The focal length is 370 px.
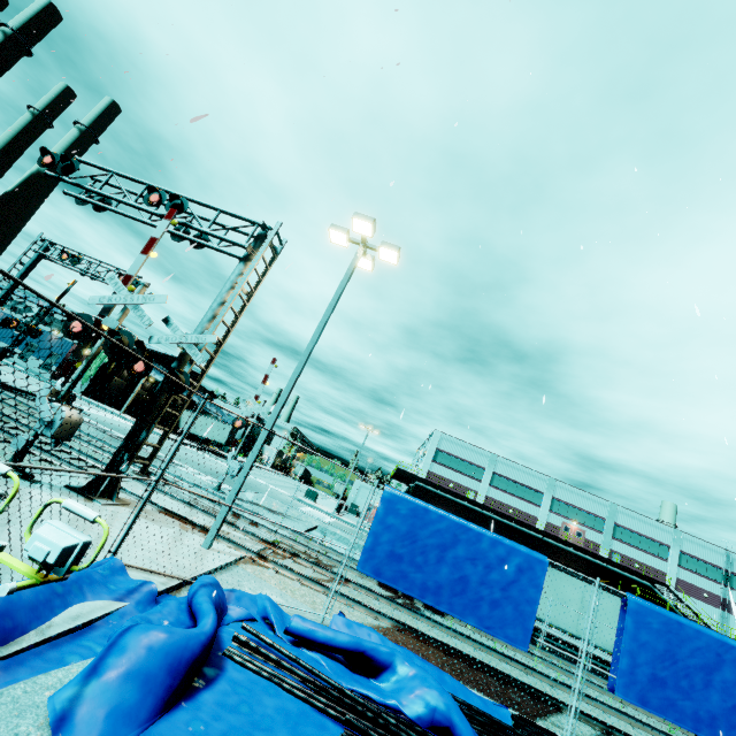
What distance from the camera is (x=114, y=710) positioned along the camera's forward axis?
3.30m

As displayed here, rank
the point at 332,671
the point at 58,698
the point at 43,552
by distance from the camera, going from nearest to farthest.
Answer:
1. the point at 43,552
2. the point at 58,698
3. the point at 332,671

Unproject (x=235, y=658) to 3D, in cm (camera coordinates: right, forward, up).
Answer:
(-179, 497, -392)

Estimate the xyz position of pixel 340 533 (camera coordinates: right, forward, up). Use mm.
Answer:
(-1813, 24688, -11071)

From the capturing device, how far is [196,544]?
893 centimetres

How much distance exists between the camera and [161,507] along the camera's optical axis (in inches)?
407

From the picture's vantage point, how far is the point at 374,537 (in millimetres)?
8367

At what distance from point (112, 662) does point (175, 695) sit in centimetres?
78

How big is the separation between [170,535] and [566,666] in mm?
15716

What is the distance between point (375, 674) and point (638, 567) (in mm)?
54919

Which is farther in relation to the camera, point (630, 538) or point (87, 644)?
point (630, 538)

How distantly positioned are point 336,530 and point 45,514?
795 inches

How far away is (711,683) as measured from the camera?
7.46 metres

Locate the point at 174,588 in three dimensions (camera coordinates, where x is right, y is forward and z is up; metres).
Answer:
(-3.35, 6.37, -3.81)

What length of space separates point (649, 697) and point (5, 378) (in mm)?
35977

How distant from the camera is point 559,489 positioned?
48.6 m

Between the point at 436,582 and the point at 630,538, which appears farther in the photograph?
the point at 630,538

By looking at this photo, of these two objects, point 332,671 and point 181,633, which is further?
point 332,671

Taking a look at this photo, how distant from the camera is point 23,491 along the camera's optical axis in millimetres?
7371

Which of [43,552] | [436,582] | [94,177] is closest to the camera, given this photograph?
[43,552]

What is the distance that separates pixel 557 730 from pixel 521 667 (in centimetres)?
314

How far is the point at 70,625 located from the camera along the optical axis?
13.7 ft

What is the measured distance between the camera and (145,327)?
9.05 metres
